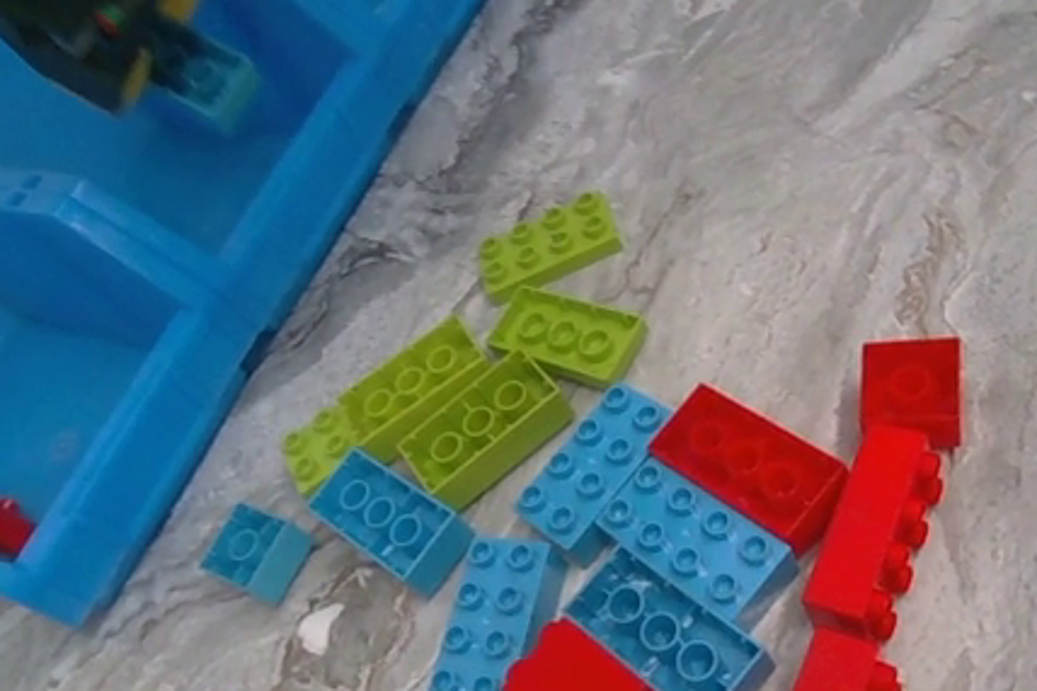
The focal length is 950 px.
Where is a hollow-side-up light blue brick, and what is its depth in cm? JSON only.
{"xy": [260, 551], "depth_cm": 38.1}
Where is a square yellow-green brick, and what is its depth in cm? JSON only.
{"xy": [573, 236], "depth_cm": 41.8}
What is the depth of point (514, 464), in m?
0.38
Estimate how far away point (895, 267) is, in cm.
36.3
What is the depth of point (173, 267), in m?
0.41
